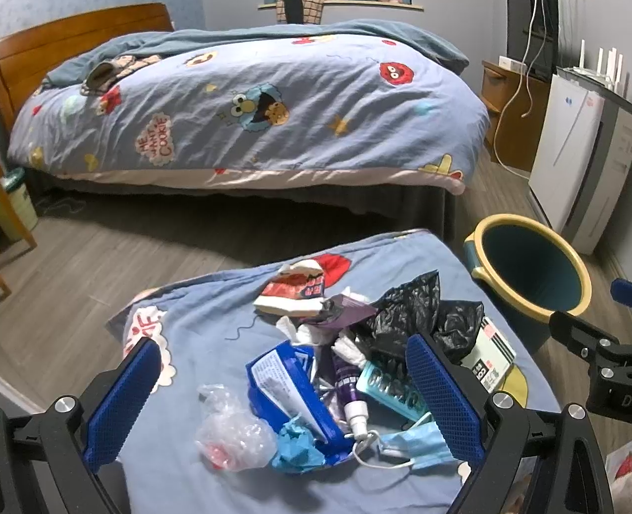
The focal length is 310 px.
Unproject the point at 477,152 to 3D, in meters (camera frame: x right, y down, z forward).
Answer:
(0.297, -0.186, 0.478)

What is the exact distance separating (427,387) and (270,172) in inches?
25.08

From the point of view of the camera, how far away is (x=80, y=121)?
0.796 meters

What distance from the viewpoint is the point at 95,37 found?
1.277 meters

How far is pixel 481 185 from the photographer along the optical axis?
1.157 m

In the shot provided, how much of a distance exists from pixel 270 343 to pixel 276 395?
0.321ft

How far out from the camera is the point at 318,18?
2.315m

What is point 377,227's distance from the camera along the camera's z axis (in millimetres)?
926

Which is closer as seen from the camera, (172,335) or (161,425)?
(161,425)

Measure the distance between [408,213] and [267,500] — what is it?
0.607 meters

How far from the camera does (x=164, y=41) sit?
3.113ft

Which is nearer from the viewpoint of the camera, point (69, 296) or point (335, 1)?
point (69, 296)

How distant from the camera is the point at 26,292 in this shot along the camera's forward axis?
2.265 ft

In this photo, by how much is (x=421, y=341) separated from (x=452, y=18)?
315.9 centimetres

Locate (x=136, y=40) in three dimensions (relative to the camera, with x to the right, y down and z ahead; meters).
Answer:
(-0.861, -1.086, 1.039)

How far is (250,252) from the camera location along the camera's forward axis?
2.757ft

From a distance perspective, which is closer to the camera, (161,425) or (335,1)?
(161,425)

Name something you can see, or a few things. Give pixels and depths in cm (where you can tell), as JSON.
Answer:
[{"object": "black plastic bag", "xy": [423, 316], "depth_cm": 31.5}, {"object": "blue cartoon cushion", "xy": [196, 511]}, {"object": "blue face mask", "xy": [413, 445], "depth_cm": 24.6}, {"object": "red-and-white packet", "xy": [294, 288], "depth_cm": 40.1}, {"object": "pale green medicine box", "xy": [491, 356], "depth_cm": 31.6}, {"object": "blue wrapper", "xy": [289, 387], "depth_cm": 27.9}]
